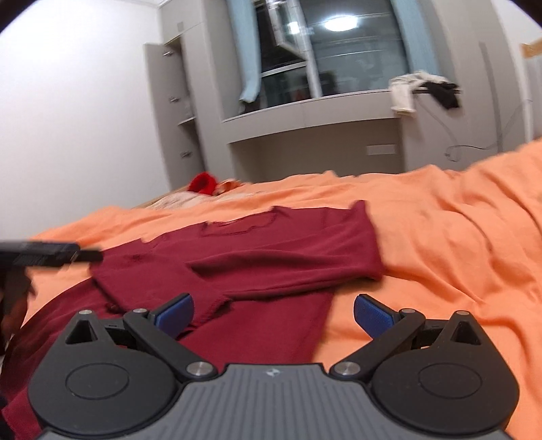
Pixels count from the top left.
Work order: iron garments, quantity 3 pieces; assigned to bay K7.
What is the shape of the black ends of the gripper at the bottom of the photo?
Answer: Rounded, like discs
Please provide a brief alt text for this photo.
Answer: A dark red garment lies partly folded on an orange-covered bed in front of a robotic gripper.
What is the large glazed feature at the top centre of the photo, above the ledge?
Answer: A window
how much deeper in the frame is the spot @ <169, 112> than the grey built-in ledge @ <321, 104>
No need to be exact.
Answer: around 0.4 meters
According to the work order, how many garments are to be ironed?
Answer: The work order specifies 3 pieces.
